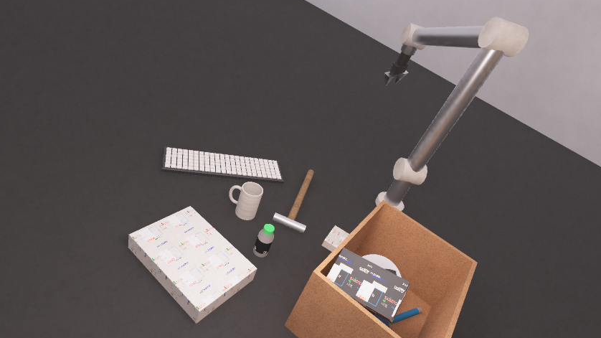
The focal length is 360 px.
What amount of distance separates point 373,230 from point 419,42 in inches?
31.54

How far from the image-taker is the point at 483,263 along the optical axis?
135.4 cm

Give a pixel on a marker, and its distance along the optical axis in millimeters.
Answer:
(407,315), 1018 millimeters

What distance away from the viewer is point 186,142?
1.37 m

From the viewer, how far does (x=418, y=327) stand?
101.8 cm

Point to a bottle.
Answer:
(264, 240)

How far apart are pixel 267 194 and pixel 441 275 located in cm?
61.7

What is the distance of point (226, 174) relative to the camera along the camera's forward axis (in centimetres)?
126.8

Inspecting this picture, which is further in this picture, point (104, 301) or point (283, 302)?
point (283, 302)

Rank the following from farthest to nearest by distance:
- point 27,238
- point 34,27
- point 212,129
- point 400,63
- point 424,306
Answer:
1. point 34,27
2. point 400,63
3. point 212,129
4. point 424,306
5. point 27,238

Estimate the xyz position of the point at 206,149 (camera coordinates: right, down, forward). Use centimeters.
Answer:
(-36.2, -7.4, 137.2)

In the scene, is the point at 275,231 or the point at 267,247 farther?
the point at 275,231

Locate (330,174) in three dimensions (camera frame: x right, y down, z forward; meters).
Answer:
(0.123, 0.024, 1.505)

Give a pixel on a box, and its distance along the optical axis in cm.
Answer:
(368, 284), 80.5 cm

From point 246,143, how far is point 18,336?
0.97 meters

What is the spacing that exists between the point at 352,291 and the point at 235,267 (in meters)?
0.31

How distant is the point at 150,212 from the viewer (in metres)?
1.04

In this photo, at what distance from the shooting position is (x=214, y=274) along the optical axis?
34.83 inches

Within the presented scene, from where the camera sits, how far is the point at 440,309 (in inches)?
37.55

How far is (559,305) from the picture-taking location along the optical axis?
1.30 m
